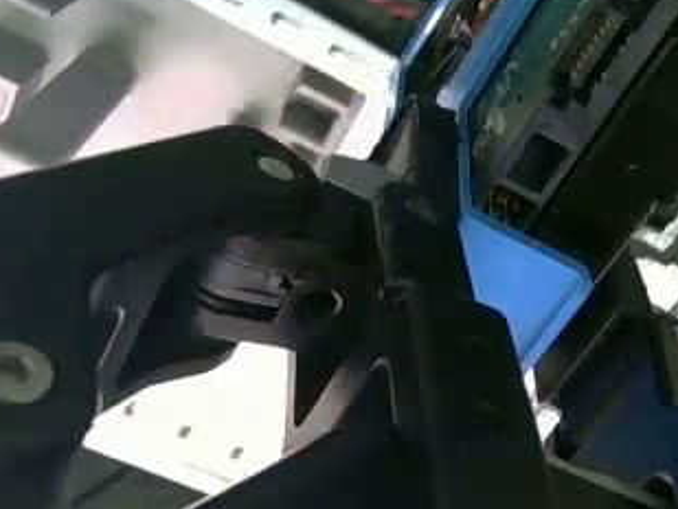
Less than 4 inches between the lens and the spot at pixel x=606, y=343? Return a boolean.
False
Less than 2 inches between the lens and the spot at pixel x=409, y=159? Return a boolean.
False
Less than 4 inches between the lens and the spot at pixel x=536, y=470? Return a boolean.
True
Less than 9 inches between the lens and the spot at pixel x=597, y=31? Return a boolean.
True
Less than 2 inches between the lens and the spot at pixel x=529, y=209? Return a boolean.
False
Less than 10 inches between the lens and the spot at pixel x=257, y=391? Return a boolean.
False
